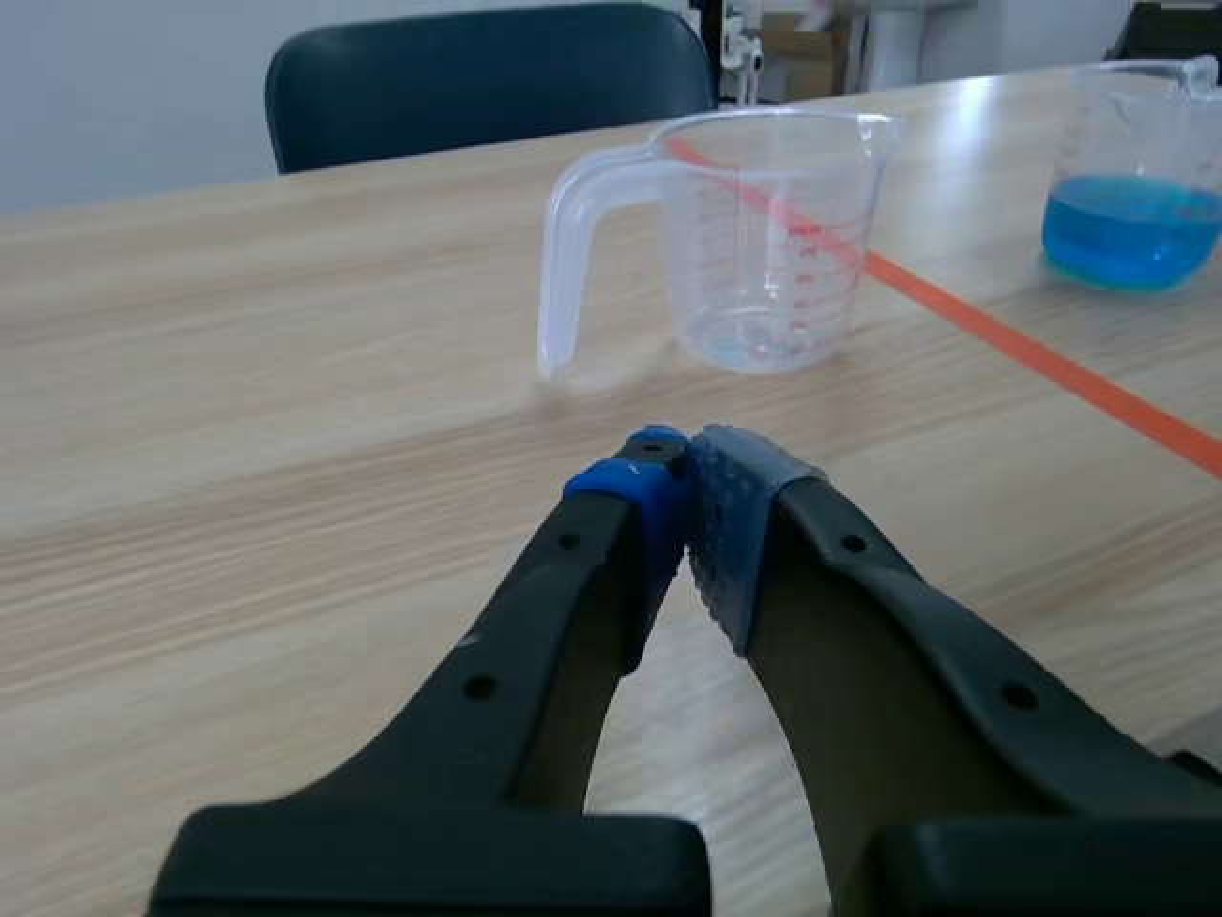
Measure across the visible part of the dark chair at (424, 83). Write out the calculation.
Actual size ≈ 43.4 cm
Edge pixels: (266, 106), (701, 43)
Apparent size = √((701 - 266)² + (106 - 43)²) = 440 px
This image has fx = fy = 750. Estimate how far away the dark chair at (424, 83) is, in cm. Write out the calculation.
Depth = focal length × actual size / apparent size = 750 × 43.4 / 440 = 74.0 cm
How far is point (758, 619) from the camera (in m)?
0.118
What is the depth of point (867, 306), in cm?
36.6
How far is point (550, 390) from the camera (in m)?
0.315
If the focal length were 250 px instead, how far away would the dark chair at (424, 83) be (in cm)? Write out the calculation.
Depth = focal length × actual size / apparent size = 250 × 43.4 / 440 = 24.7 cm
